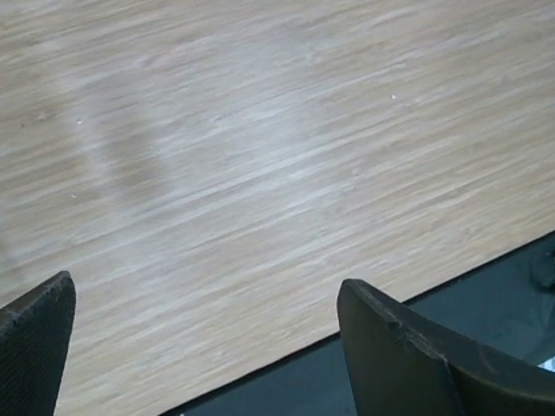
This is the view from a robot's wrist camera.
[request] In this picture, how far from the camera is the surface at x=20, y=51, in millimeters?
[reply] Roughly 272 millimeters from the viewpoint.
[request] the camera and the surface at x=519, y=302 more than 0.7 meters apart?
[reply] no
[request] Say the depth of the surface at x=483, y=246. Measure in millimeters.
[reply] About 421 millimeters.
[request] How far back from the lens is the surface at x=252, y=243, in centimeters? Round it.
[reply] I'd estimate 34 centimeters.
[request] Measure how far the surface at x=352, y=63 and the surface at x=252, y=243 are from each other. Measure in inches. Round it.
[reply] About 5 inches apart.
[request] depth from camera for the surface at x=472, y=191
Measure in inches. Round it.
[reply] It's 16 inches away.
